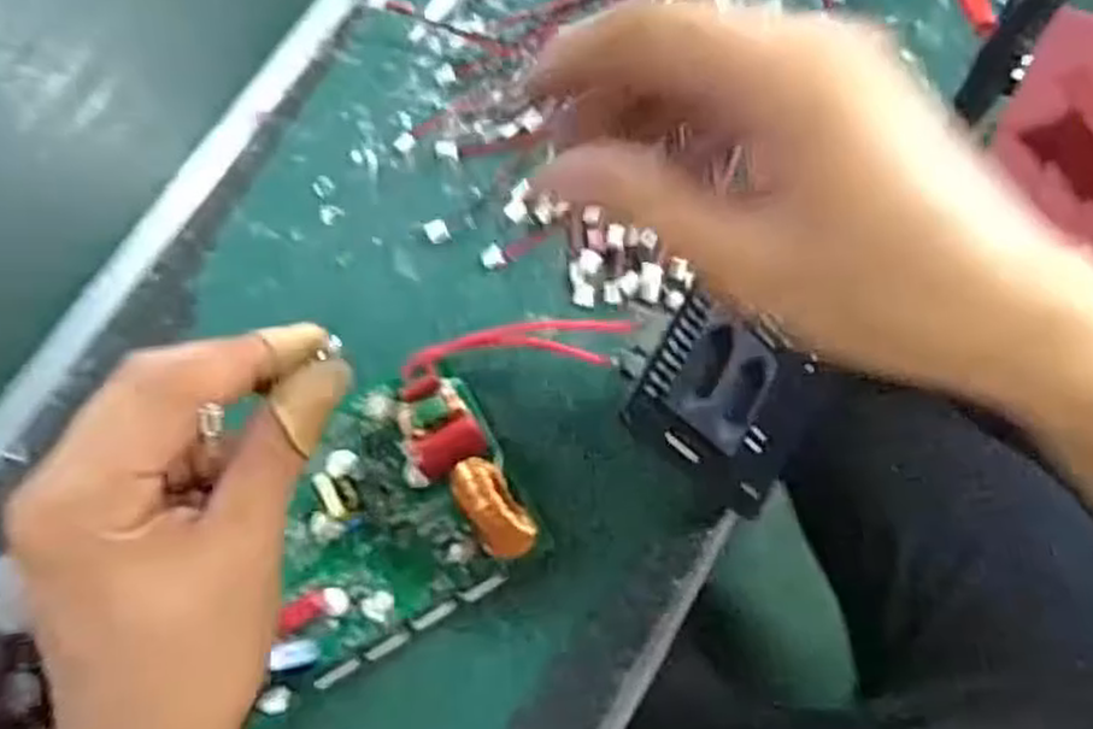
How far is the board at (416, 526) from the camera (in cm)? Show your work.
Edges: (261, 694), (540, 538)
Actual span: about 12.3 cm
Apparent span = sqrt((540 - 261)^2 + (694 - 538)^2) = 320 px
Focal length: about 900 px
Depth = focal length * actual span / apparent span = 900 * 12.3 / 320 = 34.6 cm
